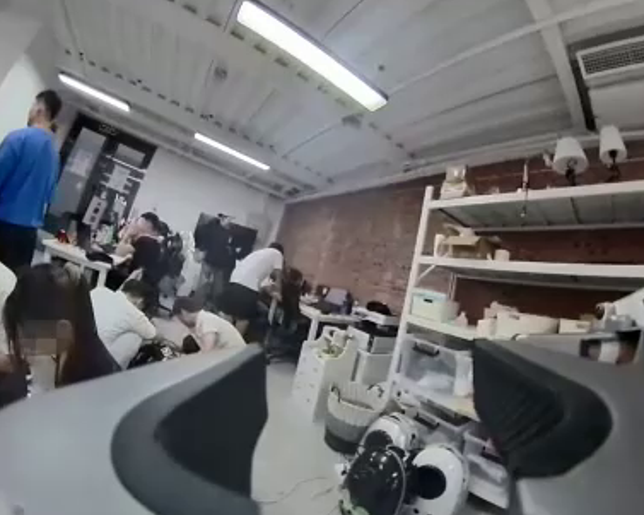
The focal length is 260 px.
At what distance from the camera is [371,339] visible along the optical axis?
218.7cm

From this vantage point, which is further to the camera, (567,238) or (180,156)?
(180,156)

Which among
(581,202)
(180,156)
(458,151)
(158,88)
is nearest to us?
(581,202)

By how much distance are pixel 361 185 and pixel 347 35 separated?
2245 mm

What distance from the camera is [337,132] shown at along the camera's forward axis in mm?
3029

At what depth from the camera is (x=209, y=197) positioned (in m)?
5.185

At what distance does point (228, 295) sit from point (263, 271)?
511 mm

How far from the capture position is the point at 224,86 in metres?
2.655

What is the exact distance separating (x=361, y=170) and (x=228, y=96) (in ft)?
7.132

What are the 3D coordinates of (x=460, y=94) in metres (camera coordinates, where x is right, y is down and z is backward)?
(1.169, -1.408, -1.755)

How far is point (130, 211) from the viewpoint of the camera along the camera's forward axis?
4.447 meters

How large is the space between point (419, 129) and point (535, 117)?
1213mm

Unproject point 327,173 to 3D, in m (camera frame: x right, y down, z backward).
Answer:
(0.066, -1.505, -4.509)

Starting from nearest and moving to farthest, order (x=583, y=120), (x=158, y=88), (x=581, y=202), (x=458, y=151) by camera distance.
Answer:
1. (x=581, y=202)
2. (x=583, y=120)
3. (x=458, y=151)
4. (x=158, y=88)

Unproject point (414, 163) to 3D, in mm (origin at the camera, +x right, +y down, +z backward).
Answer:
(1099, -1135, -2840)

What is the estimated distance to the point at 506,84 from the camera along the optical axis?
144.1 cm

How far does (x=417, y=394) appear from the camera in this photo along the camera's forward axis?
150.6cm

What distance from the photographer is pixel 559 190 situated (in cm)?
103.6

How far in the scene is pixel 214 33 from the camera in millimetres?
1757

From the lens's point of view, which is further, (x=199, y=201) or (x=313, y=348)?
(x=199, y=201)

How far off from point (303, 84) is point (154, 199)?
12.867ft

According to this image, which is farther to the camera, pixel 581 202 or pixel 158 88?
pixel 158 88

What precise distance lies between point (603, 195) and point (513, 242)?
3.045ft
